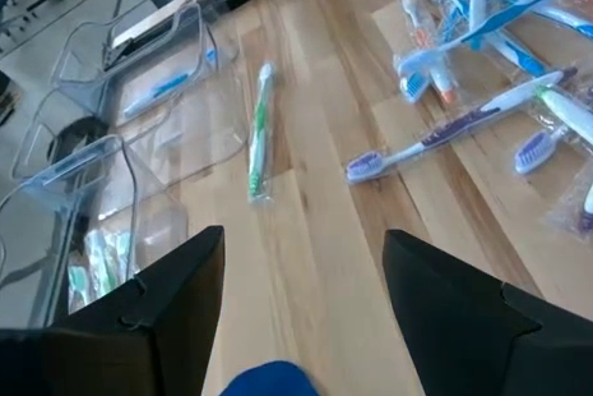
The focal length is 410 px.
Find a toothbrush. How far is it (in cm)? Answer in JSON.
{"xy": [371, 165], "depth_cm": 34.1}
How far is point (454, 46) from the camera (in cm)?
35.6
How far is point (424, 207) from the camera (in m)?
0.30
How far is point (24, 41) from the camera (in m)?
4.77
